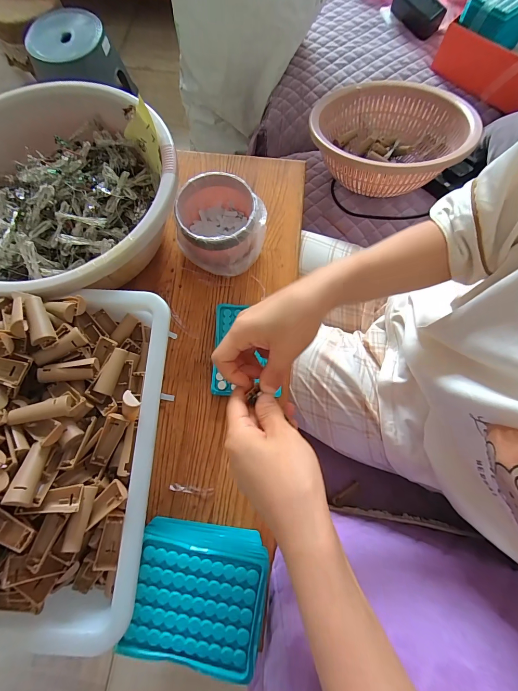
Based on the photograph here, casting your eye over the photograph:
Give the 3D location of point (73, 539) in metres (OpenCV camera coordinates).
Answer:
(-0.161, 0.163, 0.280)

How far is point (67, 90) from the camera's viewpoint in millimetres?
389

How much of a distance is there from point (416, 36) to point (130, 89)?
106.5cm

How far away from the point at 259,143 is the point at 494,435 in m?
0.76

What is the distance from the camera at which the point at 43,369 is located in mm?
305

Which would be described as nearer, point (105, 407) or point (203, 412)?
point (105, 407)

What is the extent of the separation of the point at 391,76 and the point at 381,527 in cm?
90.8

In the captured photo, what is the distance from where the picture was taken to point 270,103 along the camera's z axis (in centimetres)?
71.2

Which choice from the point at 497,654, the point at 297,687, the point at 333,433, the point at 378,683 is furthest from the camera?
the point at 333,433

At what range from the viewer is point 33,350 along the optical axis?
304mm

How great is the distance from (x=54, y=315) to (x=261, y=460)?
26.3cm

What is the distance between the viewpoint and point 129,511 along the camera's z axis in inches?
11.87

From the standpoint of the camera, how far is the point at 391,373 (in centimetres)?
43.1

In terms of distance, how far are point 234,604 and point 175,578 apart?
61 mm

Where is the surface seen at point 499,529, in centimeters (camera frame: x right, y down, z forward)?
(20.6, 15.5, 29.9)

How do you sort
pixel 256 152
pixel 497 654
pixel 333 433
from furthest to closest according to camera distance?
pixel 256 152 → pixel 333 433 → pixel 497 654

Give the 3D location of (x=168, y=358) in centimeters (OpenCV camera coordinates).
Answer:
(-13.6, 1.4, 45.8)

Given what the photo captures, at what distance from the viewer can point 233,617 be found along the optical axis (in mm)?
320

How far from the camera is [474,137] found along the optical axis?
474 millimetres

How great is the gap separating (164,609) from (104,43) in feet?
4.89

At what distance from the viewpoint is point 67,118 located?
0.42m

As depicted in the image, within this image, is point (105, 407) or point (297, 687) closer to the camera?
point (297, 687)

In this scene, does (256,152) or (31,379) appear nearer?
(31,379)
